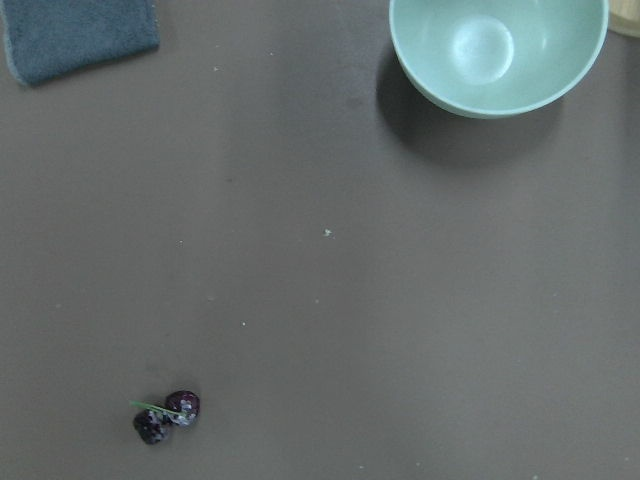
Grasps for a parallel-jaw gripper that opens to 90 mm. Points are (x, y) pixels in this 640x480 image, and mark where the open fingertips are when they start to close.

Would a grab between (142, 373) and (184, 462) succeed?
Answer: Yes

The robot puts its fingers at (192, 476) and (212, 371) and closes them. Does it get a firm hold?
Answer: No

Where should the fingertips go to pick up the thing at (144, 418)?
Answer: [[155, 384], [186, 441]]

